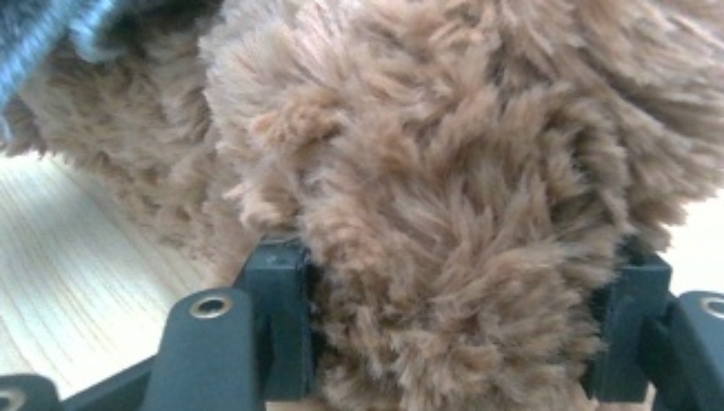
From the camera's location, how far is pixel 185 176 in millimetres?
129

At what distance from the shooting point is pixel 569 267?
7.2cm

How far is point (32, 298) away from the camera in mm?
190

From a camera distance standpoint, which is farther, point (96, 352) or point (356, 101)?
point (96, 352)

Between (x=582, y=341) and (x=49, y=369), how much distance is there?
0.166m

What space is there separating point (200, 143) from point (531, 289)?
0.284 ft

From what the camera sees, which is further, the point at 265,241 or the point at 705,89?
the point at 265,241

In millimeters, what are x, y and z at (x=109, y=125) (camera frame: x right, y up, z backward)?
(-79, 25, -157)

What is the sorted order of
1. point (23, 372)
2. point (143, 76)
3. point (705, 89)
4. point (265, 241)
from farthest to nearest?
point (23, 372), point (143, 76), point (265, 241), point (705, 89)

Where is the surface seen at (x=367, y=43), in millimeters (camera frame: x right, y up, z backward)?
(1, 26, -76)

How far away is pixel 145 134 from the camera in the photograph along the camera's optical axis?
0.143m

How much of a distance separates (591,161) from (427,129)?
0.082ft

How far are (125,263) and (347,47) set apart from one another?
157 mm

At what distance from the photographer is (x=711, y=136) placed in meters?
0.066

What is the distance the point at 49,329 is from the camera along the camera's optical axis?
0.582 feet

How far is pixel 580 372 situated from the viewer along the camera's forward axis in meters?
0.078

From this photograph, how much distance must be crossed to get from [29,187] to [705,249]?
295 millimetres

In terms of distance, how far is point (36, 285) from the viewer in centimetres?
19.5

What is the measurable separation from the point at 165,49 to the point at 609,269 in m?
0.117

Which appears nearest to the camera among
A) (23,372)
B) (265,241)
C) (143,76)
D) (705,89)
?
(705,89)

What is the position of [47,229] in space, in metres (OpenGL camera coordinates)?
(-0.137, -0.011, -0.220)

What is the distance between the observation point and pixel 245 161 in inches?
3.56

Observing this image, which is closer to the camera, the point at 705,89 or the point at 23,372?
the point at 705,89
